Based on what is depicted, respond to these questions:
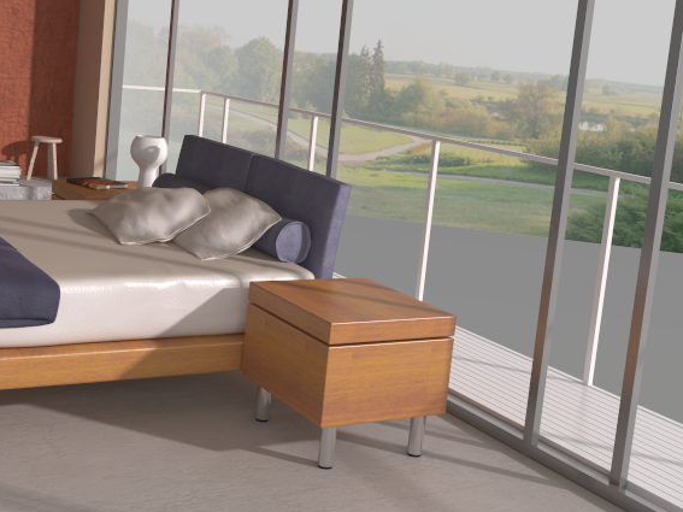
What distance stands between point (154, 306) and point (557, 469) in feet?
5.47

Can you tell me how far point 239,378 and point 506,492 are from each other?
4.72 ft

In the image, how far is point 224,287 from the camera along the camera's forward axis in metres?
4.35

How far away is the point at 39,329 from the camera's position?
396cm

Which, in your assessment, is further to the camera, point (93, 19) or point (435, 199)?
point (435, 199)

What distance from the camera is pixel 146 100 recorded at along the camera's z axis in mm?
25346

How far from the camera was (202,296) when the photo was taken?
14.1 ft

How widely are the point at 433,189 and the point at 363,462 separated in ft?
7.64

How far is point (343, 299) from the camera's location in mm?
4161

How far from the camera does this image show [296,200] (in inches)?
193

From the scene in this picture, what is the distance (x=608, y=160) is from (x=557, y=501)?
2122 centimetres

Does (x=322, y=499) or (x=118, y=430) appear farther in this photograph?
(x=118, y=430)

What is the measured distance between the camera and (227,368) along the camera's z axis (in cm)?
437

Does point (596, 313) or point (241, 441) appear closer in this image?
point (241, 441)

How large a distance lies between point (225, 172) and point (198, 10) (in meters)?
20.2

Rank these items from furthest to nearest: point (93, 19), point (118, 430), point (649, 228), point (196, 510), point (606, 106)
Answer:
point (606, 106), point (93, 19), point (118, 430), point (649, 228), point (196, 510)

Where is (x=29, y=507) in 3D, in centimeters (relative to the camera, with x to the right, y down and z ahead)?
(-99, 79, 339)

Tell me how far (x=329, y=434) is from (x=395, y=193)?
835 inches

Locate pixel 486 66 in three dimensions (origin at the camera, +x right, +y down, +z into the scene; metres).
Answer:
(3.28, -4.29, 24.22)

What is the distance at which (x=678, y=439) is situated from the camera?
4491 mm

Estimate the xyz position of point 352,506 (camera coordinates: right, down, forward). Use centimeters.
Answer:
(3, 84, 367)

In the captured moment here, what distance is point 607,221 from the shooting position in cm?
494

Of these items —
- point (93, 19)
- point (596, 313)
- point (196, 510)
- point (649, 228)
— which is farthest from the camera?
point (93, 19)
